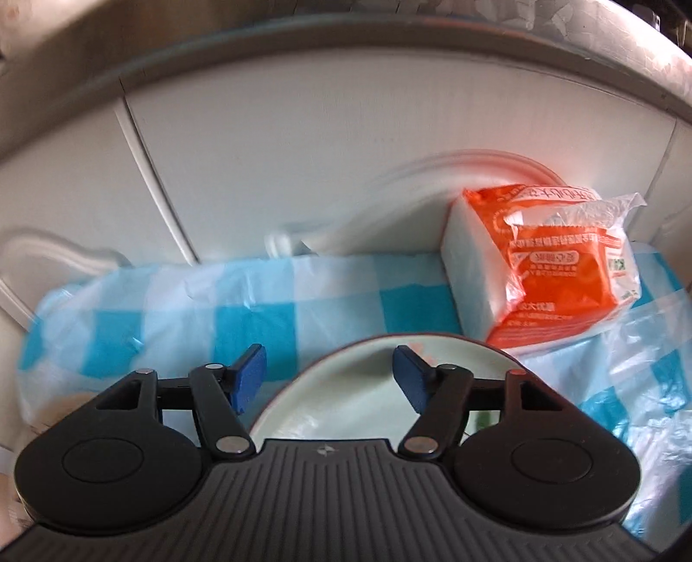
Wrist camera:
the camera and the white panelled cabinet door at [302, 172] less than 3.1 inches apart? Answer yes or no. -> No.
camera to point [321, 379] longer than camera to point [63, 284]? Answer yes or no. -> No.
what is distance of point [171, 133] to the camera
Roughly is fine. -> 5 inches.
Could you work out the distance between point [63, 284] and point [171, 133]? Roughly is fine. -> 7 inches.
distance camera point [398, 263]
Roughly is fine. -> 8 inches.
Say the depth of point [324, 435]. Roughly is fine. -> 5 inches.
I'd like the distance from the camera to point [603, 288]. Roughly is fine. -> 5 inches.
